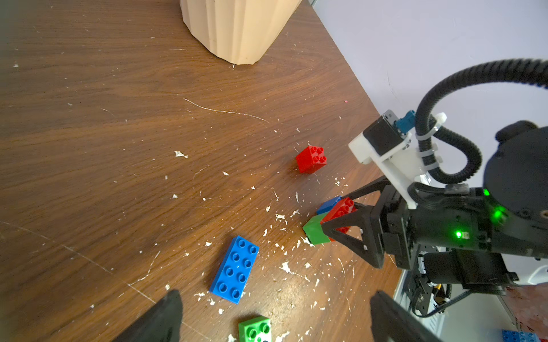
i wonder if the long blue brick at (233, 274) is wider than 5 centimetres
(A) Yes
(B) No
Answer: B
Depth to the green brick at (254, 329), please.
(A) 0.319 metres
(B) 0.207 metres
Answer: B
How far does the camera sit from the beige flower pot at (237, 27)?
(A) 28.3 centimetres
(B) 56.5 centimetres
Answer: A
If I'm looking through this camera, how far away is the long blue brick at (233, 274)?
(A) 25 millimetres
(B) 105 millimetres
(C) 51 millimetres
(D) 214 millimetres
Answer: D
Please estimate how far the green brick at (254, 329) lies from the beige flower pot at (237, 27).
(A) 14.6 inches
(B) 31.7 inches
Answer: A
